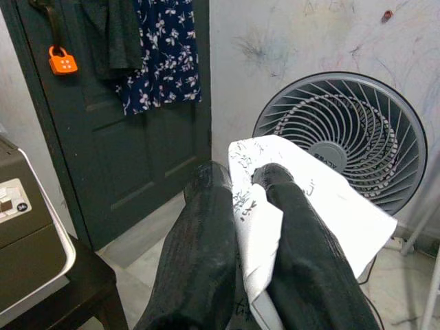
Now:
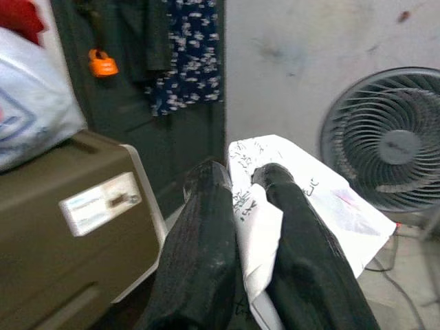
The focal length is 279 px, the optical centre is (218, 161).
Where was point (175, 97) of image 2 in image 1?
[146, 96]
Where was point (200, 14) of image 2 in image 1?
[174, 11]
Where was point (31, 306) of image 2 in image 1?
out of view
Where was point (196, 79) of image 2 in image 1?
[172, 78]
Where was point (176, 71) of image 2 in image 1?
[147, 69]
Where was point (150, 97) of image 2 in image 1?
[120, 96]
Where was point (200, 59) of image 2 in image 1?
[176, 57]
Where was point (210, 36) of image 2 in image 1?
[188, 33]
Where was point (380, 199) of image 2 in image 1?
hidden
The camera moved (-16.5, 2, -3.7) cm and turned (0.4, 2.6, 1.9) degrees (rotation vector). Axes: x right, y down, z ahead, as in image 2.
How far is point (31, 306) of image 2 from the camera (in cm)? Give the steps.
In image 1: out of view, so can't triangulate
Estimated depth ≈ 32.4 cm
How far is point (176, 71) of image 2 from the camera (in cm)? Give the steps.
In image 1: (147, 69)
Lens distortion: small
With the camera's turn undone = (147, 69) rotated by (-0.4, -2.6, -1.9) degrees = (131, 73)
Parallax in x = 131 - 176 = -45 px
Pixels from centre = 131 - 218 = -87 px
Depth = (focal length × move right - pixels from centre × move ahead) / parallax = (279 × (-16.5) - (-87) × (-3.7)) / (-45) = (-4603.5 - 321.9) / (-45) = -4925.4 / (-45) = 109.5 cm
